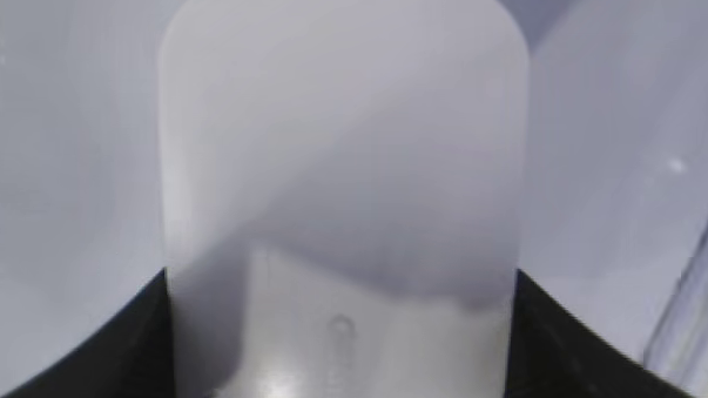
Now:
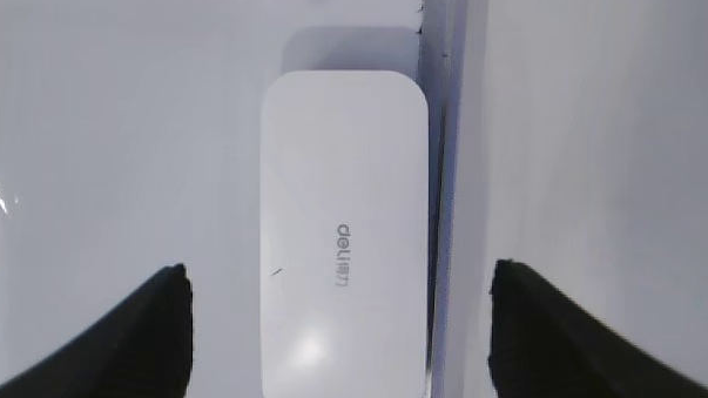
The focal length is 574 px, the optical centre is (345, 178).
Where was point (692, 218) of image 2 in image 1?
out of view
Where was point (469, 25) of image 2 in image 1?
out of view
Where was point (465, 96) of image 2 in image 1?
out of view
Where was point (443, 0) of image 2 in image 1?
out of view
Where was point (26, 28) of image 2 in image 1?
out of view
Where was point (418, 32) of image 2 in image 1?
out of view
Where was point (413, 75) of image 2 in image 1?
out of view
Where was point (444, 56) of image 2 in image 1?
out of view
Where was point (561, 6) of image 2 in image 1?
out of view
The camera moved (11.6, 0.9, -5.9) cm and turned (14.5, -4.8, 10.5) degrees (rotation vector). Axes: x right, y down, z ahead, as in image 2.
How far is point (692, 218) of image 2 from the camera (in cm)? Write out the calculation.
In image 1: out of view, so can't triangulate
Estimated depth ≈ 24.3 cm
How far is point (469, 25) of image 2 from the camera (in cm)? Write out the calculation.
In image 1: out of view, so can't triangulate
Estimated depth ≈ 23.6 cm
